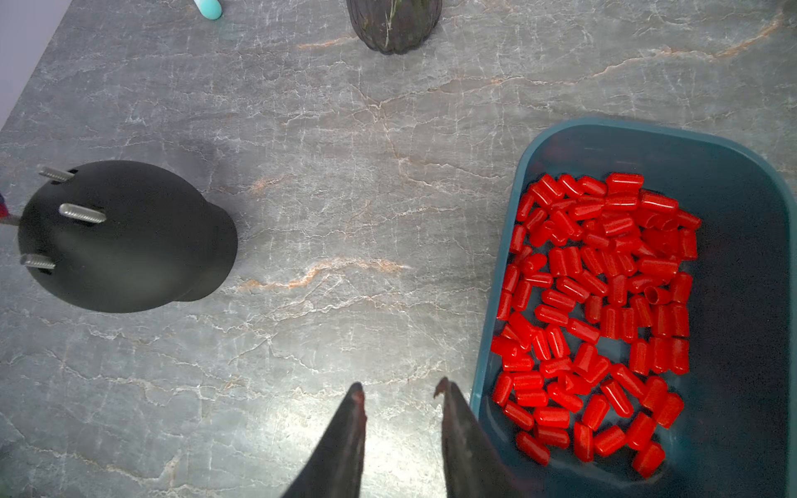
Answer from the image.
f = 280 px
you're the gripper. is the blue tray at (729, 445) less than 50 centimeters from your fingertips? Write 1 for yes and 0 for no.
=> 1
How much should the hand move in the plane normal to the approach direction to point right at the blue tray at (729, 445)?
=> 20.2 centimeters to the right, 9.4 centimeters down
